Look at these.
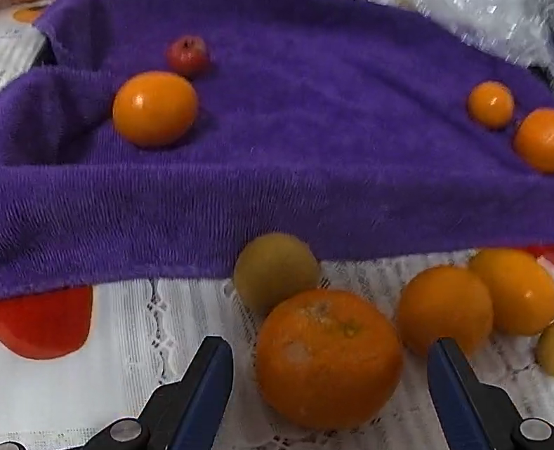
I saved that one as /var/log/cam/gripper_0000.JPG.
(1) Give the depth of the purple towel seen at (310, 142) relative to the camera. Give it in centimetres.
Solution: 20.5 cm
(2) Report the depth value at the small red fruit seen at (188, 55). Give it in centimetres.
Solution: 21.0 cm
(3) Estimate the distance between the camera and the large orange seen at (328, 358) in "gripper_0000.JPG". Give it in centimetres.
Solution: 10.4 cm
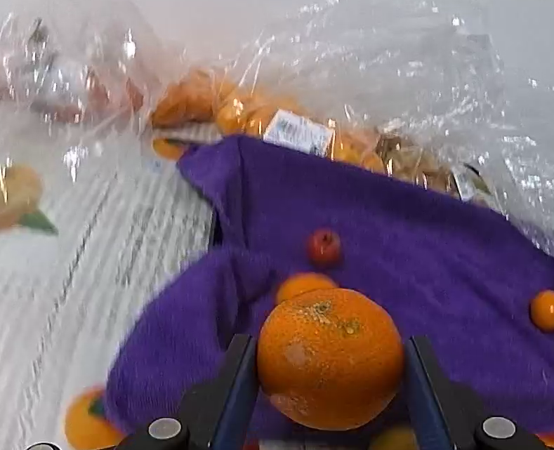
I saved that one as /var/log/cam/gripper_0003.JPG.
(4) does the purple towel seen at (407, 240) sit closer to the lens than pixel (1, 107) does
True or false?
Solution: False
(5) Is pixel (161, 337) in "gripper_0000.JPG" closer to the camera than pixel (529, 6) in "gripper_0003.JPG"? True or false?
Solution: True
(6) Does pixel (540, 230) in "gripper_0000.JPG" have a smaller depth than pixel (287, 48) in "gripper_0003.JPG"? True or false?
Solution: True
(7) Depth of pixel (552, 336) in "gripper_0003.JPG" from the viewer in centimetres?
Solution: 28.4 cm
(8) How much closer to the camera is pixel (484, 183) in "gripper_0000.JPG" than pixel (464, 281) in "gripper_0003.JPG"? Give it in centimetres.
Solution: 15.6 cm
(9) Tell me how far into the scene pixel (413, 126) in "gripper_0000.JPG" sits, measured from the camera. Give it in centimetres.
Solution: 23.8 cm
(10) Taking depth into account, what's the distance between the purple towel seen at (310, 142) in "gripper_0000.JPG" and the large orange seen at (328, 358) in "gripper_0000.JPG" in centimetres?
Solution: 12.5 cm
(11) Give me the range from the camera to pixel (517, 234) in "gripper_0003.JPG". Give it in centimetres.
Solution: 36.1 cm
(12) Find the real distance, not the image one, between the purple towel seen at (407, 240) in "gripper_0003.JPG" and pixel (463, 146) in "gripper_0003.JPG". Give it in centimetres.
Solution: 13.5 cm
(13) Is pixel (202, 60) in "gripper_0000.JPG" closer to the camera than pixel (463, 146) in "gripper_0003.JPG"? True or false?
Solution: True
